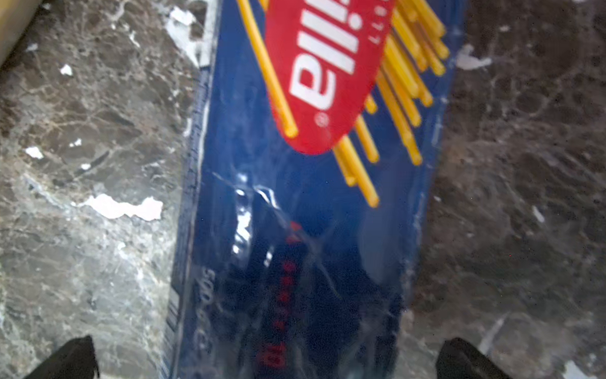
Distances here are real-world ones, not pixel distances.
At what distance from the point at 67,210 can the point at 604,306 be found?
0.204 meters

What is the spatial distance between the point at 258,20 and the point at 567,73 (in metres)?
0.111

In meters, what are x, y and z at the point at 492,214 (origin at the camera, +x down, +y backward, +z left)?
(0.008, -0.133, -0.067)

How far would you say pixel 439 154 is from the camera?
5.12 inches

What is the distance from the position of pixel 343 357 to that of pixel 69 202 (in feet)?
0.376

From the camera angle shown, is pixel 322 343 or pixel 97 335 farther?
pixel 97 335

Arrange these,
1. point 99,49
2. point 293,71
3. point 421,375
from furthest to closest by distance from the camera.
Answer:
point 421,375, point 99,49, point 293,71

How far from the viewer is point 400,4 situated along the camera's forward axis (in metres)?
0.088

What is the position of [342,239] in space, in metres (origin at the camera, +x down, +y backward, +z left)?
(0.012, -0.093, -0.010)

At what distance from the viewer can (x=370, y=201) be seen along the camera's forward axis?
0.093 m

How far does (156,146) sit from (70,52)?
4.8 cm

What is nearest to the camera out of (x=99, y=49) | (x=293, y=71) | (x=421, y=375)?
(x=293, y=71)

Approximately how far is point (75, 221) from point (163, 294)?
4.5cm

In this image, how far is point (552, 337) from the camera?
0.140 metres

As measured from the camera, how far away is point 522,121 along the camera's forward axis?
129 millimetres

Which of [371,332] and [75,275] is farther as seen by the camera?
[75,275]

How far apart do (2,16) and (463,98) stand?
0.158 m

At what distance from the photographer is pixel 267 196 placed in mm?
89

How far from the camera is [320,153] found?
0.089 m

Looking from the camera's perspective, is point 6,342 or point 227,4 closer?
point 227,4

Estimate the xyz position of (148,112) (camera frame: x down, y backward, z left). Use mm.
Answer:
(-28, -124, 60)

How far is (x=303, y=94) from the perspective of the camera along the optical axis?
0.086m

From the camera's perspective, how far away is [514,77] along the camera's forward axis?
0.416 feet
